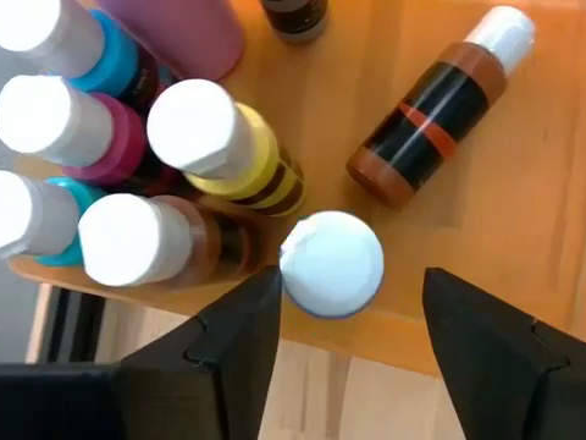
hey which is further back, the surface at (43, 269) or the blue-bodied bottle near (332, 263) surface at (43, 269)
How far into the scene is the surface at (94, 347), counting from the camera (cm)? 22.4
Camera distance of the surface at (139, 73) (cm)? 16.4
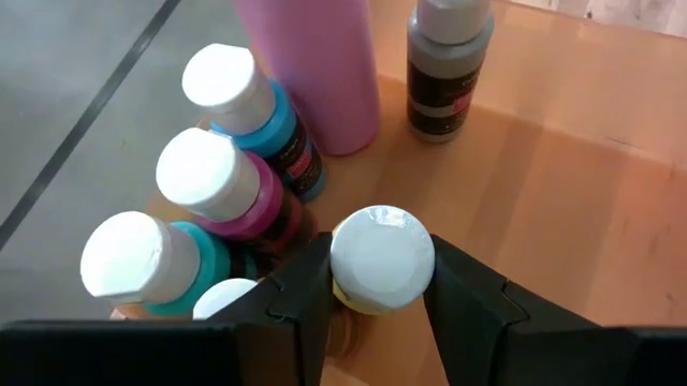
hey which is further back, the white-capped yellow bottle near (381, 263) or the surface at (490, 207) surface at (490, 207)
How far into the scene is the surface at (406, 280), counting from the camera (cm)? 8.7
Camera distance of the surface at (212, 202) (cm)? 10.3
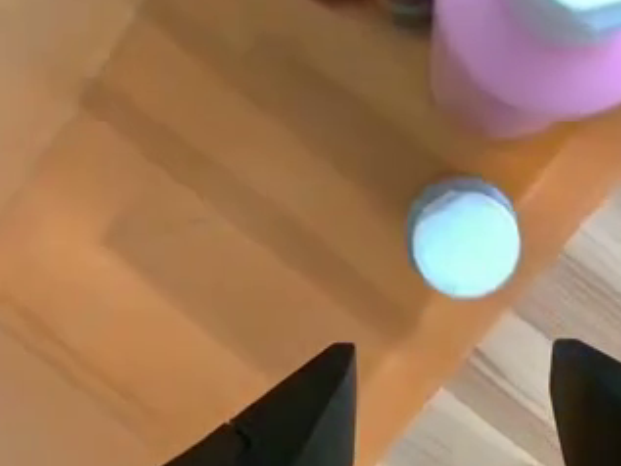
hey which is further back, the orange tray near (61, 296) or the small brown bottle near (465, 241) orange tray
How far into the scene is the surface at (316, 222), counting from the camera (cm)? 26.7
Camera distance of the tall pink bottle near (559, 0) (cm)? 9.1
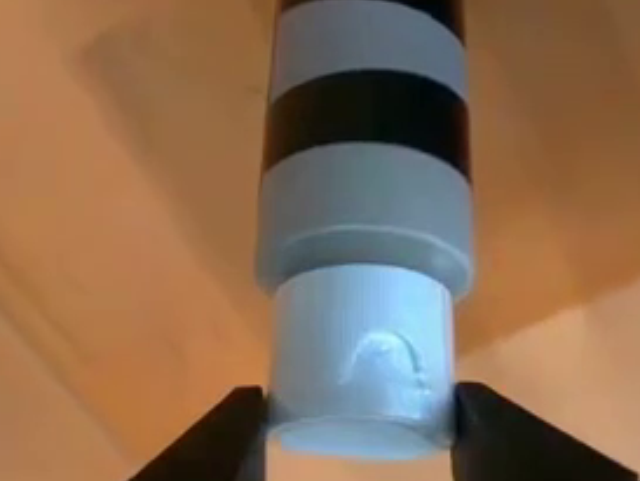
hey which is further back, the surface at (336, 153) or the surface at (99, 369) surface at (99, 369)
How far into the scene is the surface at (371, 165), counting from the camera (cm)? 10.4
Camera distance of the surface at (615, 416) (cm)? 25.2
